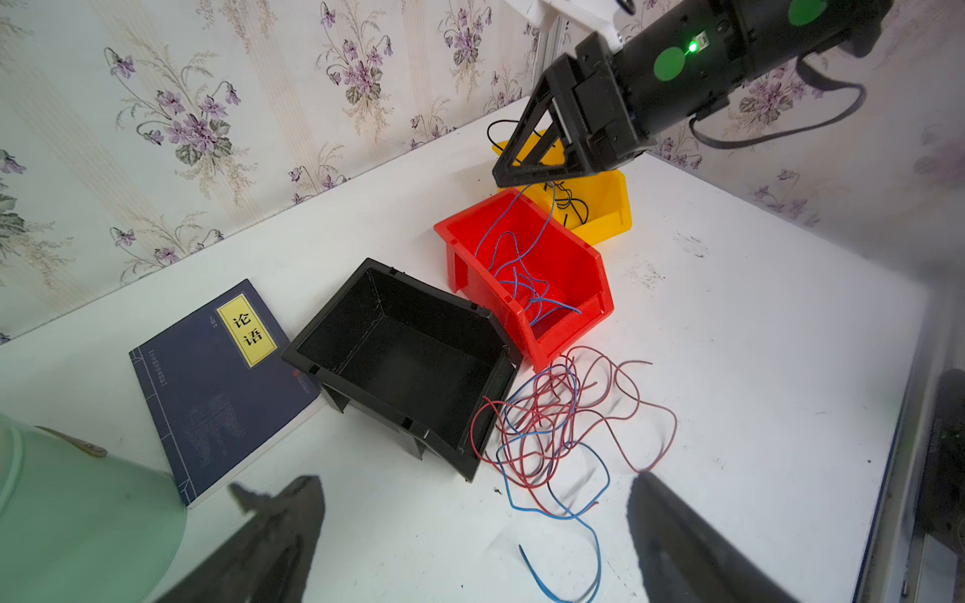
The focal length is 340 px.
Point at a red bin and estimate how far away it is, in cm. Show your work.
Position in the image: (564, 262)
Edge pixels: (462, 211), (587, 331)
Span in the image = sqrt((587 - 462)^2 + (331 - 211)^2) = 173 px
Actual span ≈ 18.6 cm
Depth = focal length * actual span / span in the image = 340 * 18.6 / 173 = 36.6 cm
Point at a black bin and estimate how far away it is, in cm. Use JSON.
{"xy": [403, 348], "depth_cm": 37.1}
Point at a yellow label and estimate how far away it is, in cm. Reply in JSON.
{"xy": [256, 344], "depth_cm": 36.0}
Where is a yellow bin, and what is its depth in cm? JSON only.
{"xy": [598, 220], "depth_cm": 44.2}
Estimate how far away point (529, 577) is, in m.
0.263
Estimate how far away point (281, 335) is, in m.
0.366
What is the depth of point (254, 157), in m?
0.472
